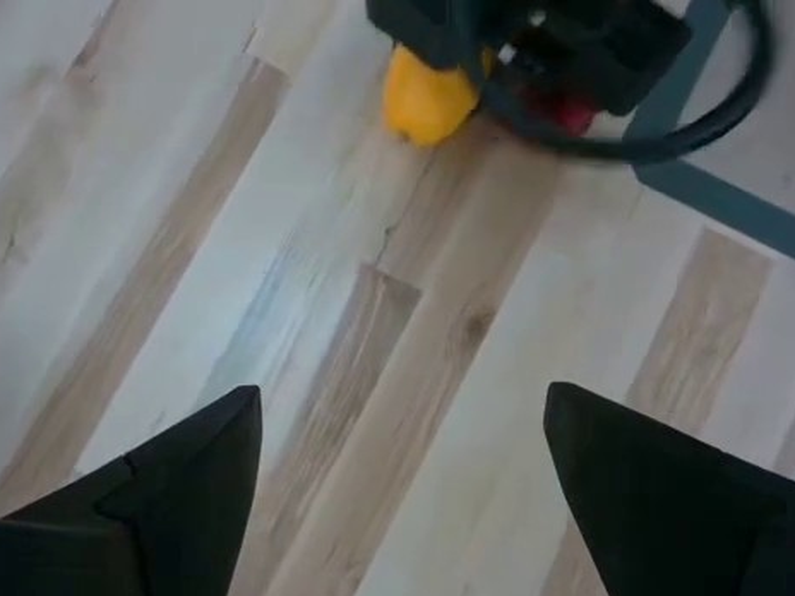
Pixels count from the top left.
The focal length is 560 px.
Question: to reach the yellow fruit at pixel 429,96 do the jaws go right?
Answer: yes

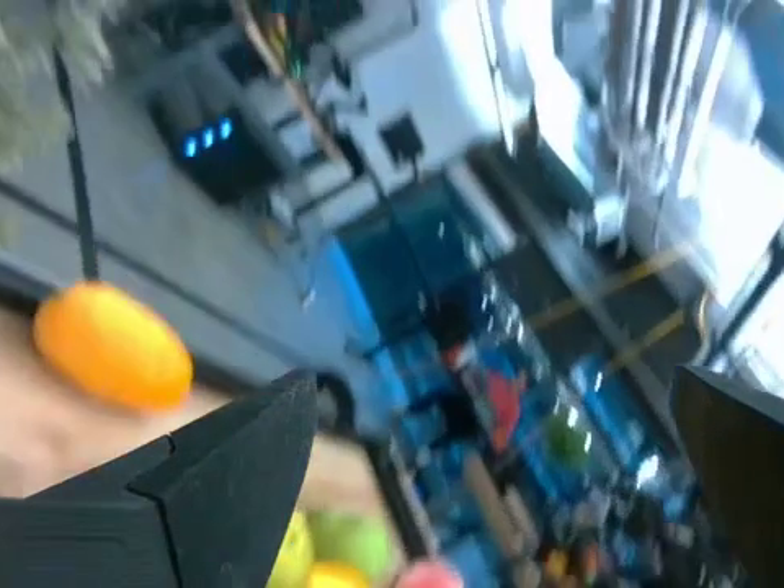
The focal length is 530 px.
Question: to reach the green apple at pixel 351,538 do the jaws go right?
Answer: no

